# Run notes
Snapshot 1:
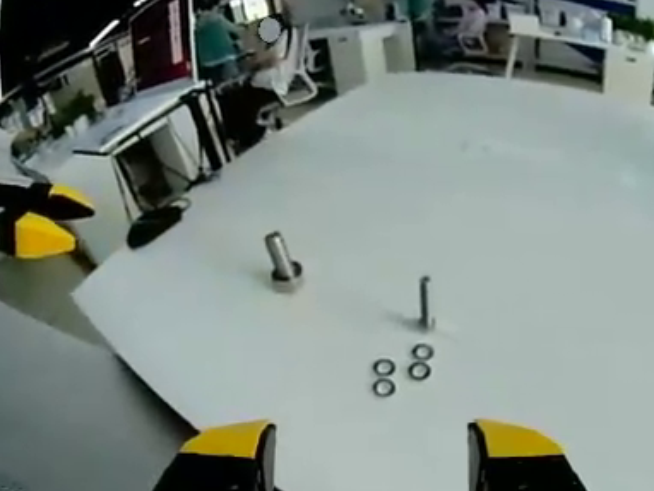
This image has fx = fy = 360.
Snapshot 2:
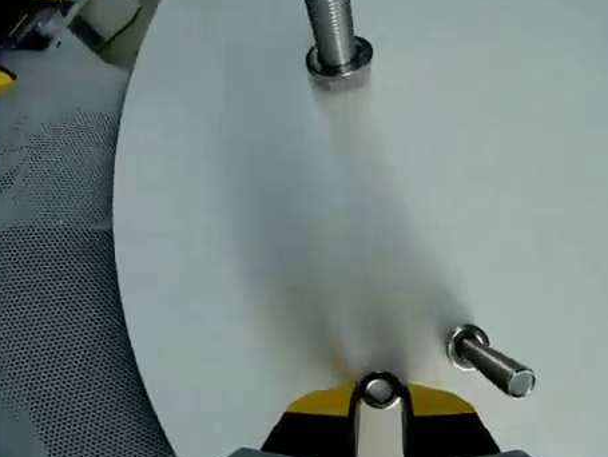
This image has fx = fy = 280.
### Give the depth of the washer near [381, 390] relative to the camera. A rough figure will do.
11 cm or so.

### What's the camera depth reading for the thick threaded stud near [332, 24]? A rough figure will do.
The camera is 10 cm from the thick threaded stud near [332, 24].

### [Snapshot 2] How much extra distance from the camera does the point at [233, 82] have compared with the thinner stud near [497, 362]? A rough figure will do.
The gap is 11 cm.

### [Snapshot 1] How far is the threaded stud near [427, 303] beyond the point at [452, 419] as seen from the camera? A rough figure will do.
Roughly 5 cm farther from the camera.

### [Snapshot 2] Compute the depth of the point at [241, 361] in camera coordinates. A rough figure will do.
Its depth is about 13 cm.

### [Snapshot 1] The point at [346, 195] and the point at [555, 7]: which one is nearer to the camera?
The point at [346, 195] is nearer.

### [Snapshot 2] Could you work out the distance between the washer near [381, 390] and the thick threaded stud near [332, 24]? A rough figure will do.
Approximately 17 cm.

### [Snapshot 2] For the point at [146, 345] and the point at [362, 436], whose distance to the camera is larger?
The point at [146, 345], by depth.

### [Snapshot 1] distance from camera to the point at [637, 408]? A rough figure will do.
19 cm or so.

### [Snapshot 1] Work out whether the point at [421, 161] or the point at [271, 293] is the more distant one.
My answer is the point at [421, 161].

